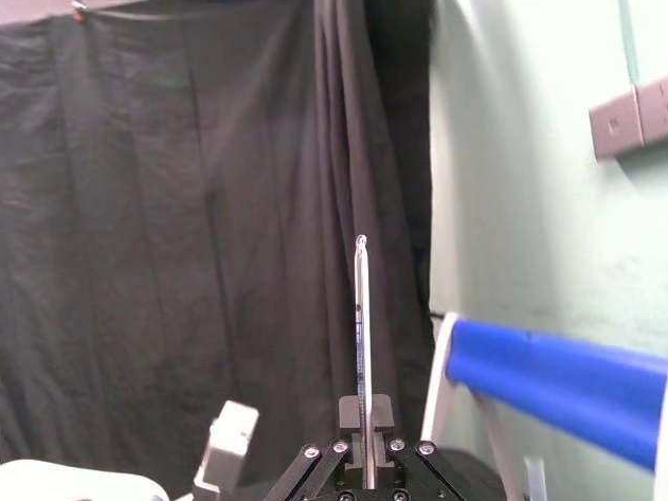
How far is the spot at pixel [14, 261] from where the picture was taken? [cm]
around 117.9 cm
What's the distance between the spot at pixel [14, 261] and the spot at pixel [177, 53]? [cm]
around 74.7 cm
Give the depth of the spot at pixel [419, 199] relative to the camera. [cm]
around 116.9 cm
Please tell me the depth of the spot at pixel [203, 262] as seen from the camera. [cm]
around 116.7 cm
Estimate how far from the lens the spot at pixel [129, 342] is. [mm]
around 1162 mm
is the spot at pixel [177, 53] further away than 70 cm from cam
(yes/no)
yes
